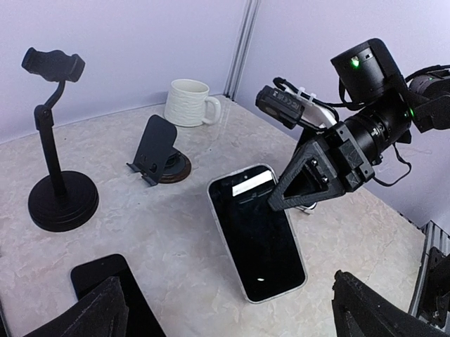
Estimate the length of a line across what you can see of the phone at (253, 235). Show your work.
Physical span ≈ 7.2 cm
Edge pixels: (225, 245), (289, 223)
Span in the image = √((289 - 225)² + (245 - 223)²) = 68 px
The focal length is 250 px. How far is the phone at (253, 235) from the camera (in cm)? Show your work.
Depth = focal length × physical span / span in the image = 250 × 7.2 / 68 = 26.5 cm
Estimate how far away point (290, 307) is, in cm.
26.5
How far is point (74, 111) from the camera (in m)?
0.490
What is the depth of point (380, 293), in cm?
29.6
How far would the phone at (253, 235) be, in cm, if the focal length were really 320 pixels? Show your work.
Depth = focal length × physical span / span in the image = 320 × 7.2 / 68 = 33.9 cm
